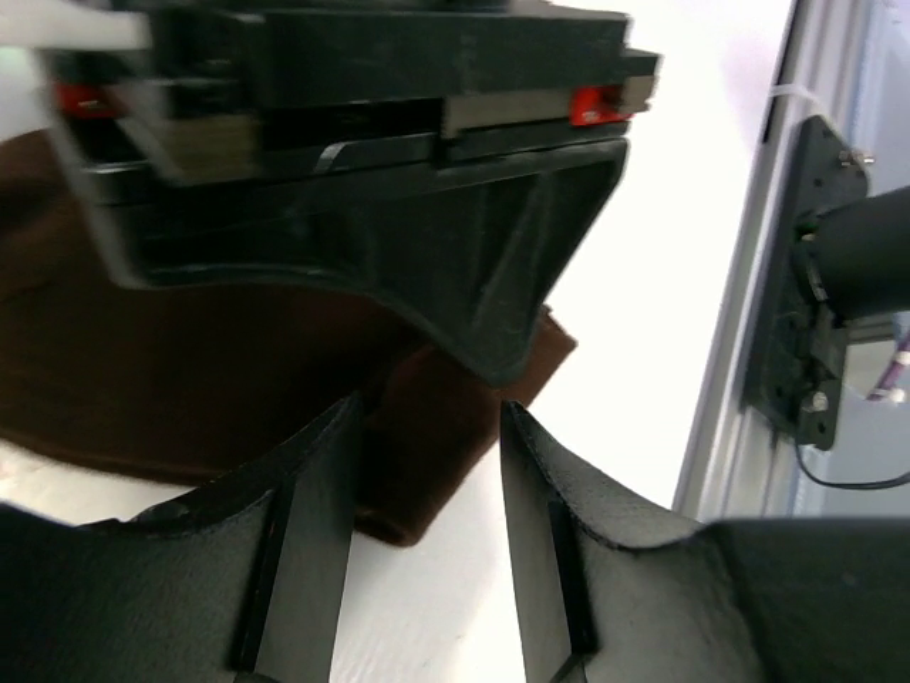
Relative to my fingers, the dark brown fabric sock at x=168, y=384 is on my left.
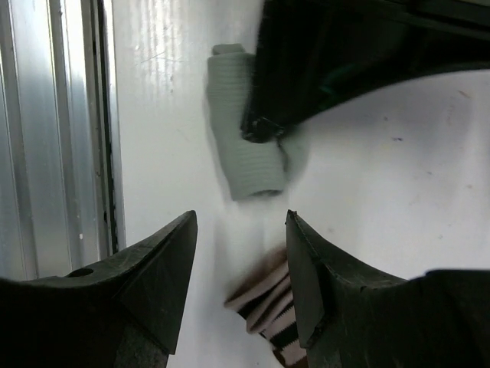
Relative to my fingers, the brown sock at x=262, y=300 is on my right.
